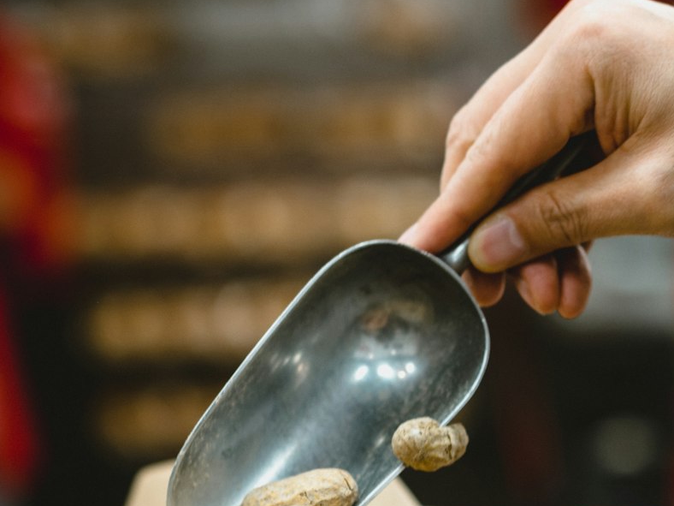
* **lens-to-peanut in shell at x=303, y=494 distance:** 0.606 m
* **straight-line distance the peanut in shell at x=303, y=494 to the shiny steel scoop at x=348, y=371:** 0.069 m
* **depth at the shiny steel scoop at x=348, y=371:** 0.656 m
